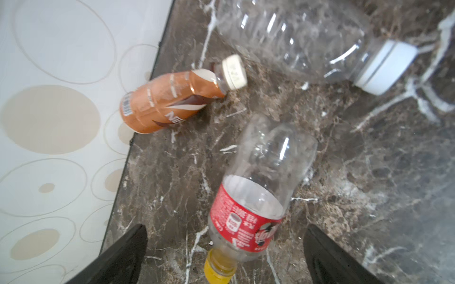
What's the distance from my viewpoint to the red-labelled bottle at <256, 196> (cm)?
Looks like 12.4 centimetres.
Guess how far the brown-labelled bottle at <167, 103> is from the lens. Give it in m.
0.183 metres or so.
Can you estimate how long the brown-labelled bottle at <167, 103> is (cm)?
About 16.2 centimetres.
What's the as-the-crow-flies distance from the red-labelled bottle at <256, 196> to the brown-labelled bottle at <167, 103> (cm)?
Approximately 13.5 centimetres.
